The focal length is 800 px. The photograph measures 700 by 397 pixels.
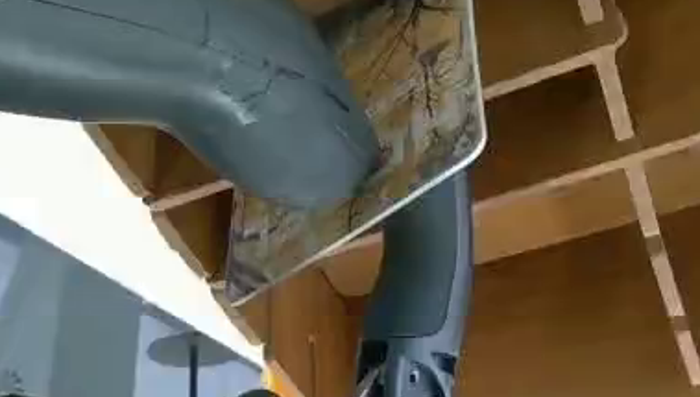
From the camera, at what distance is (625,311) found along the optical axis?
220mm

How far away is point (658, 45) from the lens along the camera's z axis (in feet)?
0.549

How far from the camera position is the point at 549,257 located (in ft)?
0.777

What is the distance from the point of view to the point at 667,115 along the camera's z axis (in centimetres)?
15.8

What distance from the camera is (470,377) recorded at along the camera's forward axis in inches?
9.08

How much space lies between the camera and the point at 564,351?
222 millimetres

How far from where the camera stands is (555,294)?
231mm

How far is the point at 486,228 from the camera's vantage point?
0.232 meters
